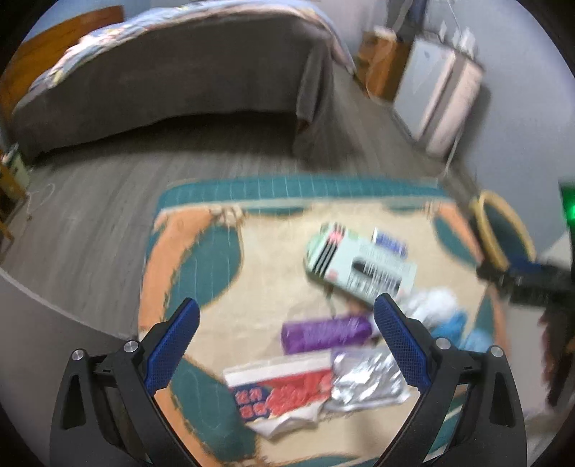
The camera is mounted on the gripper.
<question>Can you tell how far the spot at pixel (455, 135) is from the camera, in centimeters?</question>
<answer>79.8 cm.</answer>
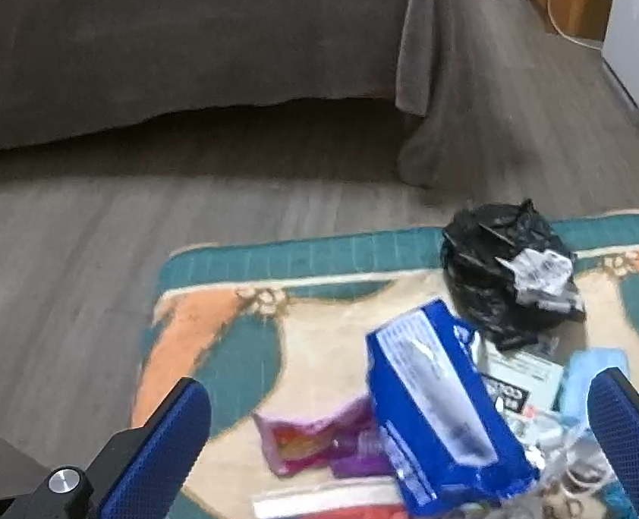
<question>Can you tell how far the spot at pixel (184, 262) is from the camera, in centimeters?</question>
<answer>43.5 cm.</answer>
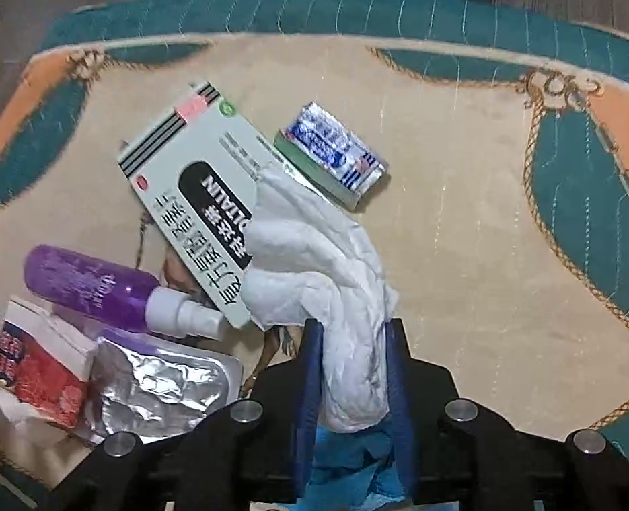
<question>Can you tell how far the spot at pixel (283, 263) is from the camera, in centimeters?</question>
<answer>12.8 cm.</answer>
